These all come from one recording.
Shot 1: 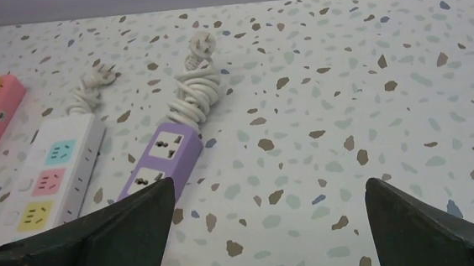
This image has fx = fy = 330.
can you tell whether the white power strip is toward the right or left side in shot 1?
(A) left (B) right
A
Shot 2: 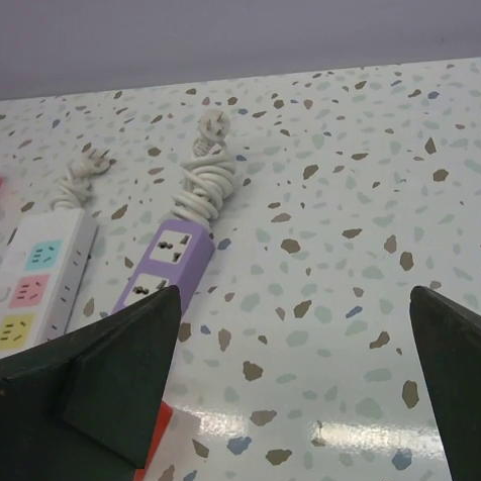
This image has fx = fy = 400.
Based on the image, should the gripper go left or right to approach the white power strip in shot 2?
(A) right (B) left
B
